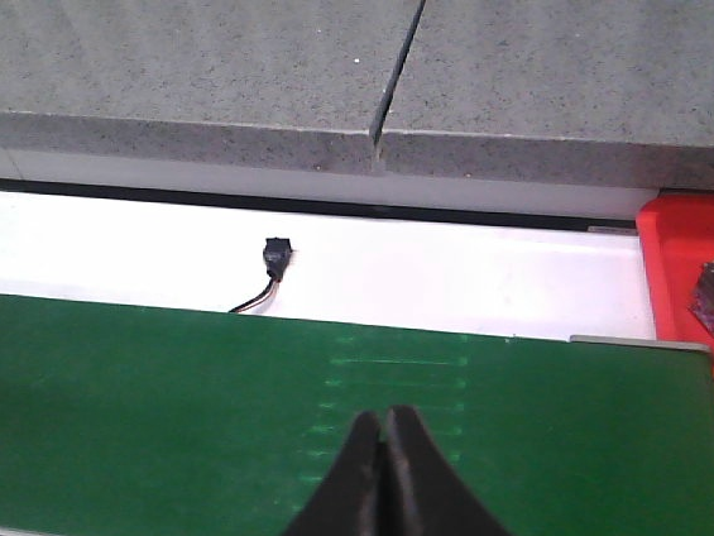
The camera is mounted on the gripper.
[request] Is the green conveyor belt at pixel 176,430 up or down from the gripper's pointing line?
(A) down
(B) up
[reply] A
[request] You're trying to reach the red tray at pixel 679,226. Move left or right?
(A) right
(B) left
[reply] A
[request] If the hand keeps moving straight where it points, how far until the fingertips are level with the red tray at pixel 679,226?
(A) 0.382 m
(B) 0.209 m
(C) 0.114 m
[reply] A
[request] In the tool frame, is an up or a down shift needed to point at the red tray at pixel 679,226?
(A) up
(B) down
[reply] B
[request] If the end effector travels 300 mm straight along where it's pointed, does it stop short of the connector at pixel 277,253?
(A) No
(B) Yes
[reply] B
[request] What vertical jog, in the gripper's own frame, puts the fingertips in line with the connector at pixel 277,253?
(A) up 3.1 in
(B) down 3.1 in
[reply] B
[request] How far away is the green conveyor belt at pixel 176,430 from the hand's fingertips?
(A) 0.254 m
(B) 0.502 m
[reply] A
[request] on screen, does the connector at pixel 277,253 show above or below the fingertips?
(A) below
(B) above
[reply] B
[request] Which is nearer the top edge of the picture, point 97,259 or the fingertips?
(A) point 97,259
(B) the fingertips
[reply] A
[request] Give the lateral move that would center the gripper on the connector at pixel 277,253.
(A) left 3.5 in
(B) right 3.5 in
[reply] A
